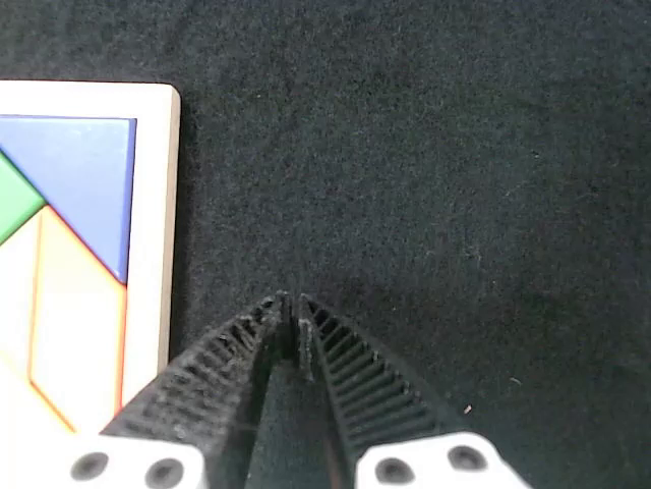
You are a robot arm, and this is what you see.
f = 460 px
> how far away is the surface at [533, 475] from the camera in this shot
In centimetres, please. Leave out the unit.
13.0
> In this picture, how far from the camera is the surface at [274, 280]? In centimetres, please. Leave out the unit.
13.6
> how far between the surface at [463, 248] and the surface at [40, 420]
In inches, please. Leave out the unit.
5.1
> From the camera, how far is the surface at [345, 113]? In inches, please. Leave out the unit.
5.5
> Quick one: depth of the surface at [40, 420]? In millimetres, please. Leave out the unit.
128
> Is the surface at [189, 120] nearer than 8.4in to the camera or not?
yes
